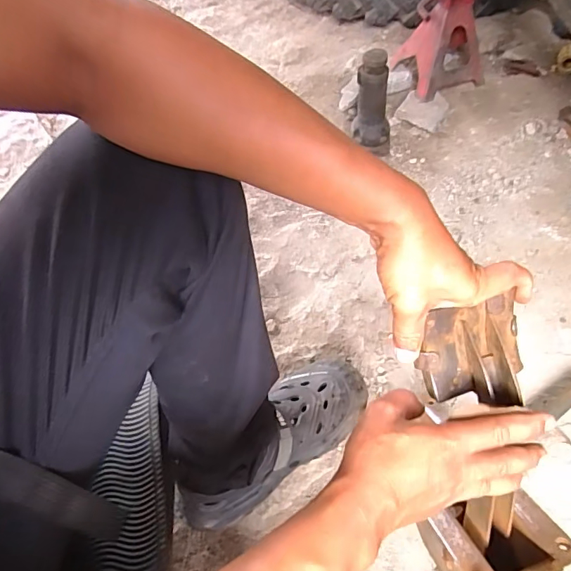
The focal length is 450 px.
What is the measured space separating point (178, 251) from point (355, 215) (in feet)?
0.411

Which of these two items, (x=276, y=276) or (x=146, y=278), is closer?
(x=146, y=278)

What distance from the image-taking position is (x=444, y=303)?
1.071ft

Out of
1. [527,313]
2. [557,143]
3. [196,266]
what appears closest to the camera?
[196,266]

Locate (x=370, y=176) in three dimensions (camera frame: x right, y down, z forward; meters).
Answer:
(0.057, -0.072, 0.296)

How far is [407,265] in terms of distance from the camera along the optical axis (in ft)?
1.000

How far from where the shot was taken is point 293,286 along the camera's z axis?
78.0 cm

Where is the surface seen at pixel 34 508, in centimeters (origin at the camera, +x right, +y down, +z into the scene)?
(-15.9, 14.3, 30.0)

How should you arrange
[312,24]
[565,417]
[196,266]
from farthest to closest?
[312,24] > [565,417] > [196,266]

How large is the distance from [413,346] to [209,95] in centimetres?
22.5

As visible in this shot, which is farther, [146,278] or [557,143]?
[557,143]

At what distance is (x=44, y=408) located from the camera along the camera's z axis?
0.307 meters

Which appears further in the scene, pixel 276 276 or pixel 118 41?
pixel 276 276

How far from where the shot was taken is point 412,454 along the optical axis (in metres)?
0.303

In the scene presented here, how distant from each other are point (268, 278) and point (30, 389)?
0.498m

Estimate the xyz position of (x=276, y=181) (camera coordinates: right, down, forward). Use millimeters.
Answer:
(-5, -67, 294)

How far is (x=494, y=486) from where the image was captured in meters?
0.340

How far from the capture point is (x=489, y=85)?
3.327 ft

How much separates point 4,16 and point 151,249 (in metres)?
0.141

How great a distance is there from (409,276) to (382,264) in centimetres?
2.1

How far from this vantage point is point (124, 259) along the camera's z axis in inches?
12.12

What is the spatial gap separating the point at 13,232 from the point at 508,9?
134.9 cm

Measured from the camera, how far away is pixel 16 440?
299 mm
